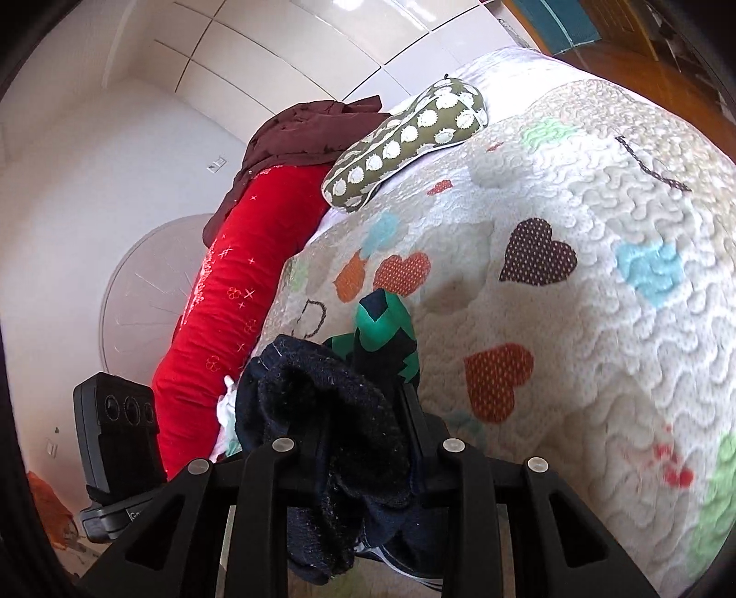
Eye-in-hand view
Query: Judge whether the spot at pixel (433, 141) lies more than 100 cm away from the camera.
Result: nope
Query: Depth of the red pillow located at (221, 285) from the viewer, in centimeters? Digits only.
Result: 61.0
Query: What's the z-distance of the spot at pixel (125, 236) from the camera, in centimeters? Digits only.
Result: 123.6
